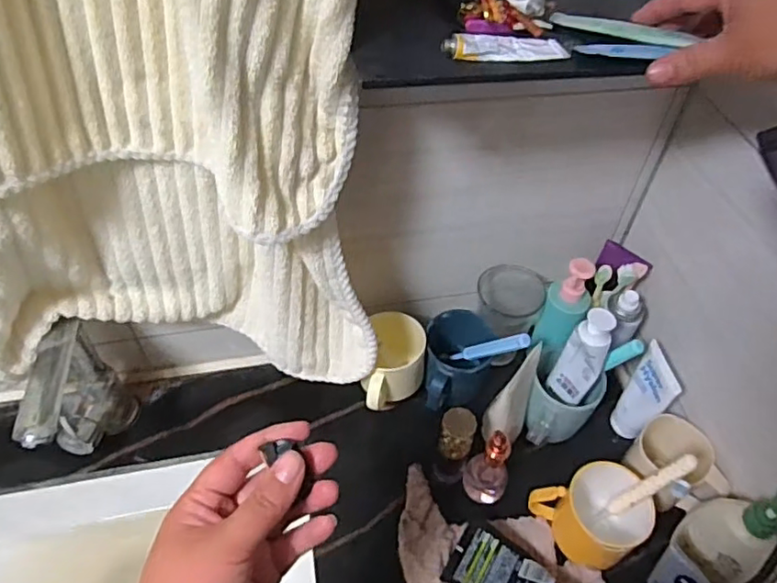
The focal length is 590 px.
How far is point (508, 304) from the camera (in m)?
0.704
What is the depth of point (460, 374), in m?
0.677
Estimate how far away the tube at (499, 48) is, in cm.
39.9
